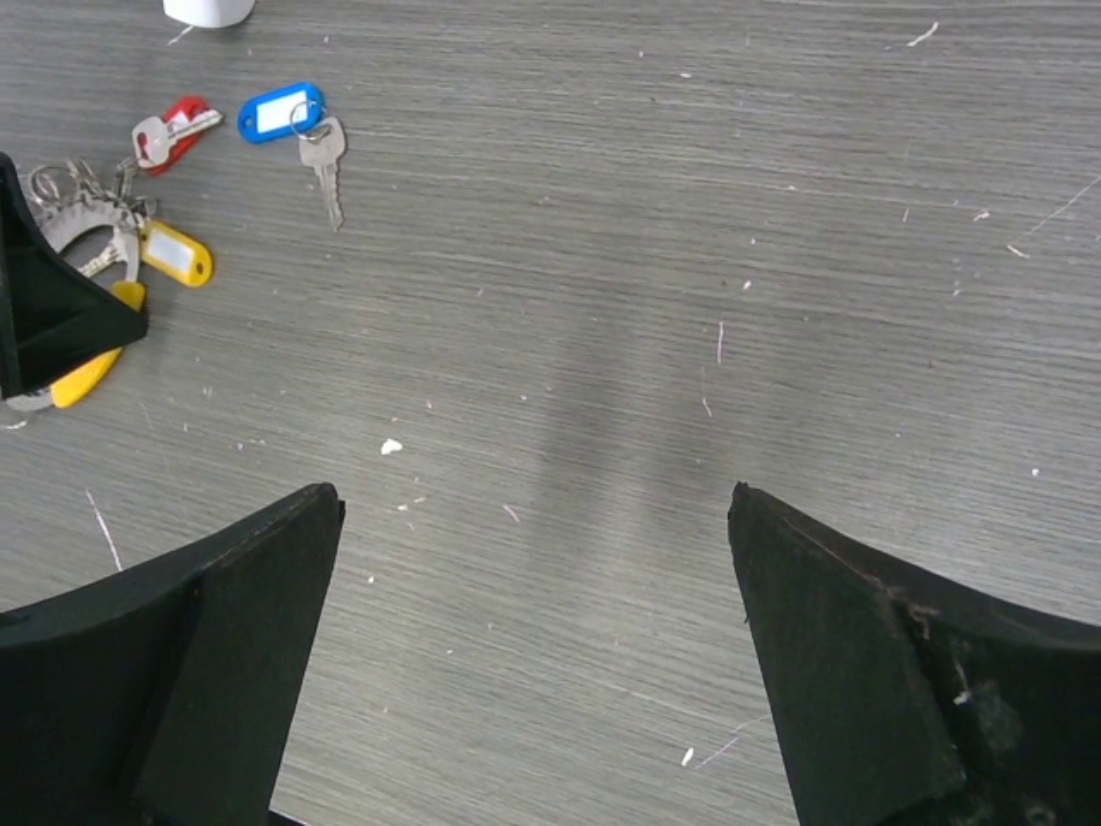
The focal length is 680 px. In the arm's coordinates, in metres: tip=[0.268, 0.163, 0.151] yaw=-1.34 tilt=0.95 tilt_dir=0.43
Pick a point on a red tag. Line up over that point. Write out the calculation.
Red tag: at (190, 107)
Where the gripper would land: (625, 478)
Gap right in the image ~ -0.217 m
Gap up in the image ~ 0.184 m
Image right, in the arm's axes = (cos(yaw), sin(yaw)) = (cos(-1.34), sin(-1.34)) = (0.229, -0.973)
Image up, in the arm's axes = (-sin(yaw), cos(yaw)) = (0.973, 0.229)
Move = gap right * image right + gap up * image up = -0.217 * (0.229, -0.973) + 0.184 * (0.973, 0.229) = (0.129, 0.253) m
Goal = tip + move = (0.268, 0.163) + (0.129, 0.253) = (0.397, 0.416) m
Distance to move = sqrt(0.129**2 + 0.253**2) = 0.284 m
Already lined up (within 0.02 m)? 0.284 >= 0.02, so no
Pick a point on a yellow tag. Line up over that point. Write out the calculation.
Yellow tag: at (174, 253)
Where the gripper would land: (625, 478)
Gap right in the image ~ -0.224 m
Gap up in the image ~ 0.110 m
Image right, in the arm's axes = (cos(yaw), sin(yaw)) = (cos(-1.34), sin(-1.34)) = (0.229, -0.973)
Image up, in the arm's axes = (-sin(yaw), cos(yaw)) = (0.973, 0.229)
Move = gap right * image right + gap up * image up = -0.224 * (0.229, -0.973) + 0.110 * (0.973, 0.229) = (0.056, 0.243) m
Goal = tip + move = (0.268, 0.163) + (0.056, 0.243) = (0.324, 0.406) m
Distance to move = sqrt(0.056**2 + 0.243**2) = 0.249 m
Already lined up (within 0.02 m)? 0.249 >= 0.02, so no
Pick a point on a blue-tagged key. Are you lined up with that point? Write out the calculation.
Blue-tagged key: at (281, 112)
Where the gripper would land: (625, 478)
Gap right in the image ~ -0.162 m
Gap up in the image ~ 0.174 m
Image right, in the arm's axes = (cos(yaw), sin(yaw)) = (cos(-1.34), sin(-1.34)) = (0.229, -0.973)
Image up, in the arm's axes = (-sin(yaw), cos(yaw)) = (0.973, 0.229)
Move = gap right * image right + gap up * image up = -0.162 * (0.229, -0.973) + 0.174 * (0.973, 0.229) = (0.132, 0.197) m
Goal = tip + move = (0.268, 0.163) + (0.132, 0.197) = (0.400, 0.360) m
Distance to move = sqrt(0.132**2 + 0.197**2) = 0.237 m
Lined up (within 0.02 m)? 0.237 >= 0.02, so no
